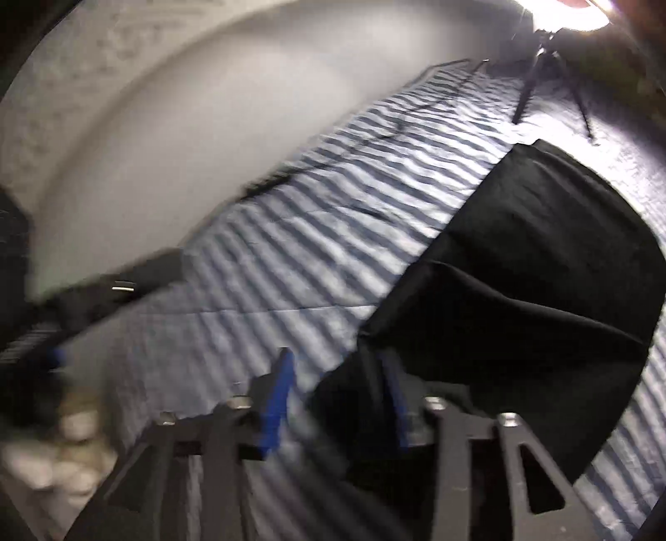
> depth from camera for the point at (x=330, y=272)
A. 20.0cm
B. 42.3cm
A
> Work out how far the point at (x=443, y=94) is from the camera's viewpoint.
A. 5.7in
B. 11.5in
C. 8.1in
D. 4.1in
B
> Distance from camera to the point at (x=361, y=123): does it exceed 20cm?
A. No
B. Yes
B
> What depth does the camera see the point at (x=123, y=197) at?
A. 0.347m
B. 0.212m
B
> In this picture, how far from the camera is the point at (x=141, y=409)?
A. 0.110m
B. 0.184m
B
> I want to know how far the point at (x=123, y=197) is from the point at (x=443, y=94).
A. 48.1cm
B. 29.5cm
A
